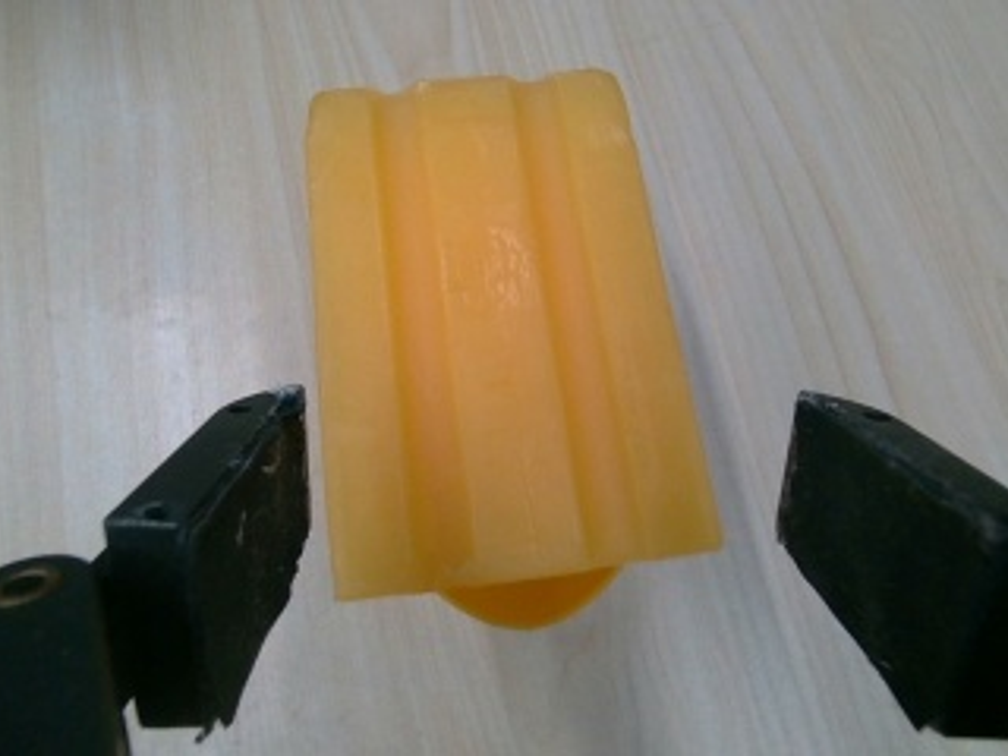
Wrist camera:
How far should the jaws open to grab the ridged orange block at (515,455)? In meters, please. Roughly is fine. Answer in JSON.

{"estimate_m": 0.07}

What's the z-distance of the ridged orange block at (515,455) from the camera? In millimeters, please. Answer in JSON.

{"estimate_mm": 128}

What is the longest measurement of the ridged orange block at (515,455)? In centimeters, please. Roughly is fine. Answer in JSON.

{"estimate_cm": 12}

